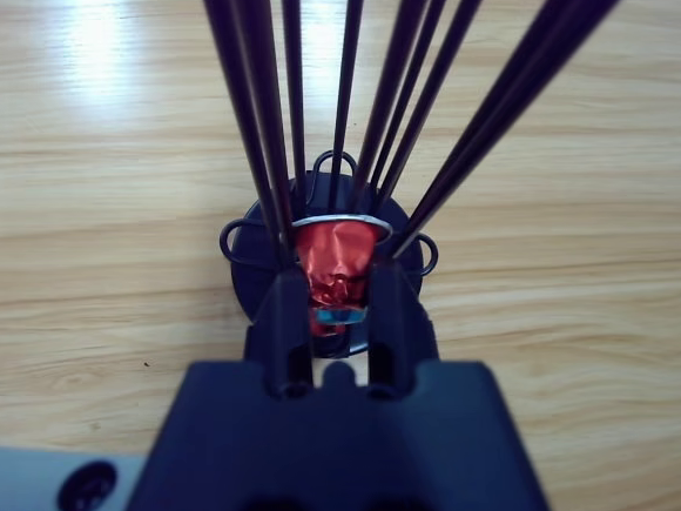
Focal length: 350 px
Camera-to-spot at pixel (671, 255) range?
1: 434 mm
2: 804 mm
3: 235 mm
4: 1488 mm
3

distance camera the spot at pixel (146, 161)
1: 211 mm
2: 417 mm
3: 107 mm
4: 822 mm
1

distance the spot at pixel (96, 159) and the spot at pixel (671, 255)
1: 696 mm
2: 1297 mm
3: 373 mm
3

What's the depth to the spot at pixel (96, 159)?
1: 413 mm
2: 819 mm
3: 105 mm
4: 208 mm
4

